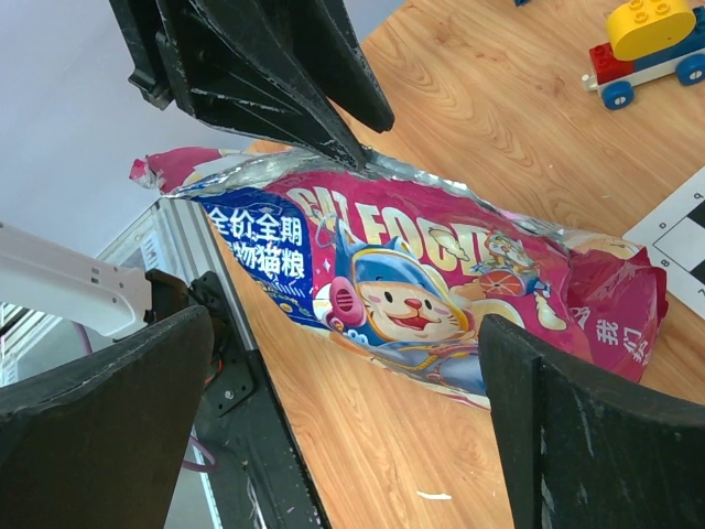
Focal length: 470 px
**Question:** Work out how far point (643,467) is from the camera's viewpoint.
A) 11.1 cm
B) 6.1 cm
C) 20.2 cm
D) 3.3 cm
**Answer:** B

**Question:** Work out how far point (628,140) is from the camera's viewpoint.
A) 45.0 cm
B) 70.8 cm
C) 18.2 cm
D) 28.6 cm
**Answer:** A

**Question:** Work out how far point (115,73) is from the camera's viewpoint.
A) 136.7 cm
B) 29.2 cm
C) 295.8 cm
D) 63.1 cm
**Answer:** D

